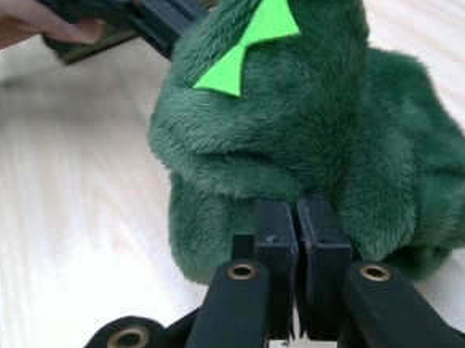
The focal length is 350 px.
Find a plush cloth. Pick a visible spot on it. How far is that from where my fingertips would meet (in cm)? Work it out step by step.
Where the fingertips would meet: pixel (281, 210), depth ≈ 11.2 cm
Plush cloth: pixel (315, 134), depth ≈ 9.4 cm
Ahead = object depth − fingertip depth = 9.4 − 11.2 = -1.8 cm
Right of the fingertips ≈ 0.8 cm
Down from the fingertips ≈ -2.1 cm
Straight-line distance = √(ahead² + right² + down²) = √((-1.8)² + 0.8² + (-2.1)²) = 2.9 cm
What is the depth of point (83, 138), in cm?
24.7
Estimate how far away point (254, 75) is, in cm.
11.0
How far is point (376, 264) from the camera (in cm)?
7.1
